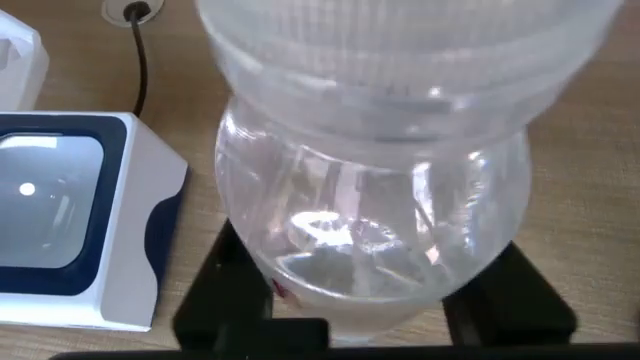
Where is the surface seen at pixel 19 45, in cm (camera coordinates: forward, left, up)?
(21.4, 19.8, 8.9)

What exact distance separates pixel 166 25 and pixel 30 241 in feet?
0.728

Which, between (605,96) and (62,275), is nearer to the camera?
(62,275)

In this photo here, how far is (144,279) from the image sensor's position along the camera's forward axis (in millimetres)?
173

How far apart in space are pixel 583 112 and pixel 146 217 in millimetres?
305

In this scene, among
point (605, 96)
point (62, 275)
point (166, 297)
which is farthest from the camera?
point (605, 96)

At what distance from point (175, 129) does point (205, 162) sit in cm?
3.8

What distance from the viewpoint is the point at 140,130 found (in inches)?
6.65

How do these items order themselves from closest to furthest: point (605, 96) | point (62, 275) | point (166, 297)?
point (62, 275) < point (166, 297) < point (605, 96)

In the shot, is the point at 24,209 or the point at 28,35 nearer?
the point at 24,209

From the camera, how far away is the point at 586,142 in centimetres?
22.9

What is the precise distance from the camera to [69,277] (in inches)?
5.69

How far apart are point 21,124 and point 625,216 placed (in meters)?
0.359

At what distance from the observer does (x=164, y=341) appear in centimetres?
18.6

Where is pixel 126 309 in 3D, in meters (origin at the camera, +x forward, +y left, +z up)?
(0.160, 0.095, -0.065)

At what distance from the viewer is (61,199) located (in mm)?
157

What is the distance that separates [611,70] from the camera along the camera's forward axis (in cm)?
25.5

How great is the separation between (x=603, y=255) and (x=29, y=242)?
31.2 cm

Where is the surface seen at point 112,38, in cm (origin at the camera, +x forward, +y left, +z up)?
(28.6, 18.3, 12.5)

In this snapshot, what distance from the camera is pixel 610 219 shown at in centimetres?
20.6

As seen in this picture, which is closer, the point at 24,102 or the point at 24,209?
the point at 24,209

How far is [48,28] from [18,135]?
0.186 metres

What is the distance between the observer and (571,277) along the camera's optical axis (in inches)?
7.56
